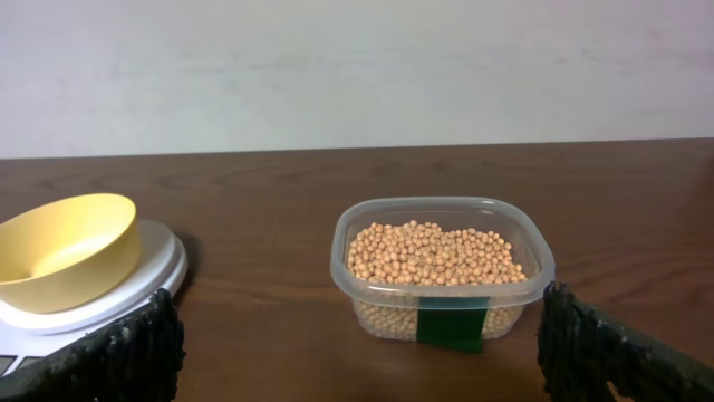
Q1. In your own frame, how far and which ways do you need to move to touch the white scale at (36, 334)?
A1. Left by 0.242 m / down by 0.135 m / forward by 0.132 m

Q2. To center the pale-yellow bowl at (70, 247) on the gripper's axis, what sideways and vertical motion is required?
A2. Left by 0.265 m / down by 0.108 m

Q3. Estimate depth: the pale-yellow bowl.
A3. 0.334 m

